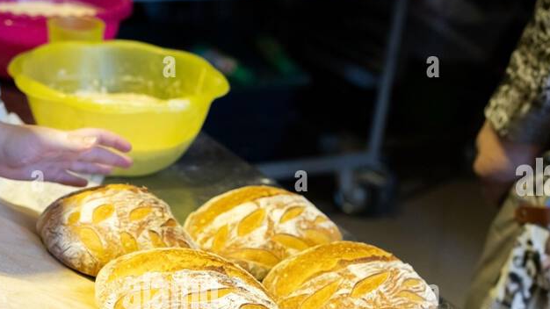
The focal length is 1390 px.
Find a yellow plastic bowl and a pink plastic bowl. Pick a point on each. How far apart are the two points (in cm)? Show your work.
Yellow plastic bowl: at (123, 95), depth ≈ 197.9 cm
Pink plastic bowl: at (36, 27), depth ≈ 208.4 cm
Difference in the image plane ≈ 17.9 cm
Depth difference = 208.4 - 197.9 = 10.5 cm
Straight-line distance = sqrt(difference in the image plane^2 + depth difference^2) = sqrt(17.9^2 + 10.5^2) = 20.8 cm
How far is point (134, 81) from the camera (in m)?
1.997
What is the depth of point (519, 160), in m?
2.030
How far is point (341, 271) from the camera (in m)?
1.552
